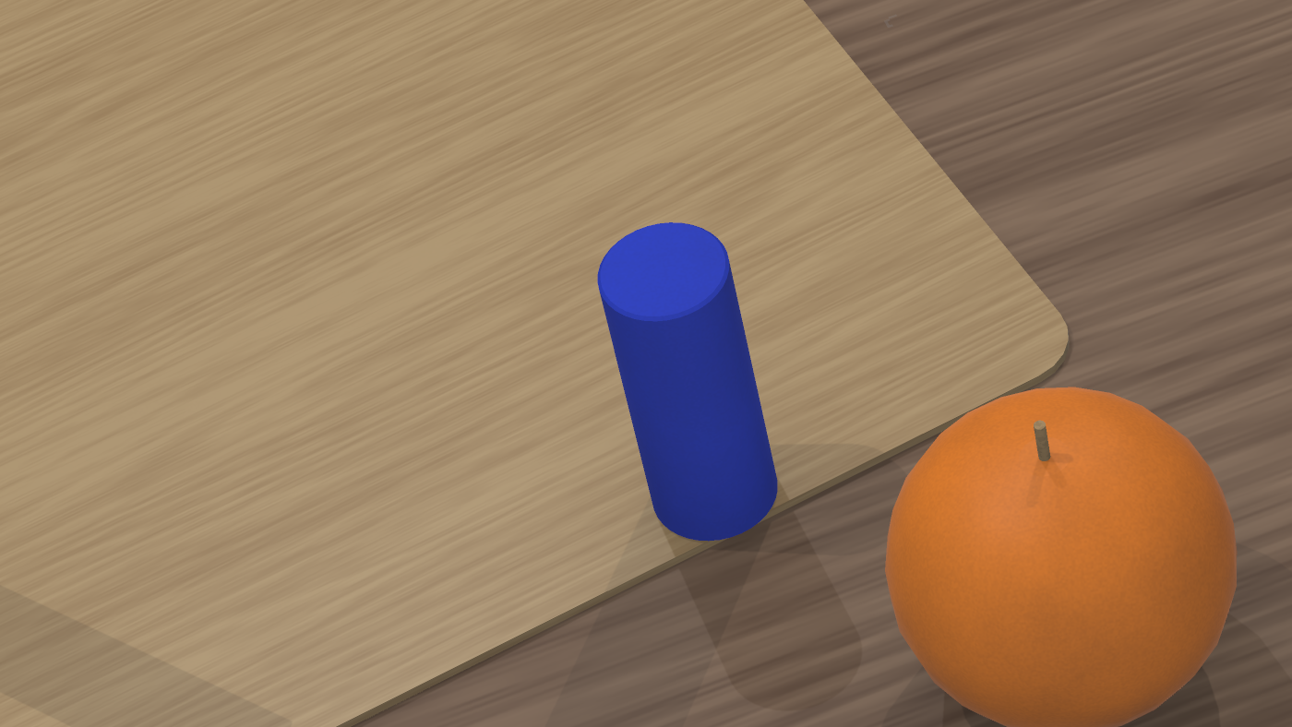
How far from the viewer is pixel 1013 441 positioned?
3.450 ft

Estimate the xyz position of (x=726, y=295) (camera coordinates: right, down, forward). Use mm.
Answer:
(17, -15, 1084)

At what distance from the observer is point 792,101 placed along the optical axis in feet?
4.007

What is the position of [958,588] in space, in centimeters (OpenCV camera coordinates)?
(6.5, 4.7, 104.3)

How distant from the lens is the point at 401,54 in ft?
4.116

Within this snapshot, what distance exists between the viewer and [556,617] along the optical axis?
1.126 meters

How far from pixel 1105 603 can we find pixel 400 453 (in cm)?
20.2

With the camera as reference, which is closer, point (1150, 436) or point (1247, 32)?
point (1150, 436)

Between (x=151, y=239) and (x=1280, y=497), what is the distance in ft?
0.948

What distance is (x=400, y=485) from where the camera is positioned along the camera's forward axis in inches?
45.64

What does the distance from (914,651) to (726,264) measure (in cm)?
9.3

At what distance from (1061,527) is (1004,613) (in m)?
0.022

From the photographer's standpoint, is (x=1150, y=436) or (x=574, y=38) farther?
(x=574, y=38)

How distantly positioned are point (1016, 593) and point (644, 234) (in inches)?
4.79

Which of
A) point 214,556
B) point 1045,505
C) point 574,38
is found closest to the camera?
point 1045,505

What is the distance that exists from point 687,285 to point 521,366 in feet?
0.343

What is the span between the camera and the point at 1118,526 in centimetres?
103.8

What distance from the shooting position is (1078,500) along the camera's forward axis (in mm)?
1039

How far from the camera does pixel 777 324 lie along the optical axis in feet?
3.851

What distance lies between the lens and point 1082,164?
119.5cm

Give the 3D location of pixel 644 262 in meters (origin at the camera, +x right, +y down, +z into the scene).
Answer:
(0.000, -0.022, 1.089)

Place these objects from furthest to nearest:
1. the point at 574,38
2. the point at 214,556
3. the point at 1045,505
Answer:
the point at 574,38, the point at 214,556, the point at 1045,505
